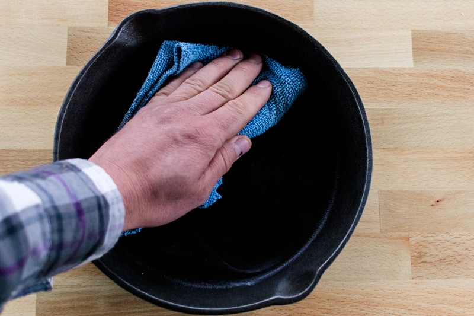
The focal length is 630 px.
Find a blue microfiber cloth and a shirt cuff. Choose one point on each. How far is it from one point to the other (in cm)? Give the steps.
Blue microfiber cloth: at (206, 53), depth ~ 65.4 cm
Shirt cuff: at (111, 201), depth ~ 49.8 cm
Difference in the image plane ~ 15.8 cm
Depth difference = 65.4 - 49.8 = 15.6 cm
Distance = sqrt(difference in the image plane**2 + depth difference**2) = sqrt(15.8**2 + 15.6**2) = 22.2 cm
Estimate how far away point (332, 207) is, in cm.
65.6
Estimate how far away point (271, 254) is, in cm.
66.4
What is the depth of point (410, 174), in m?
0.725
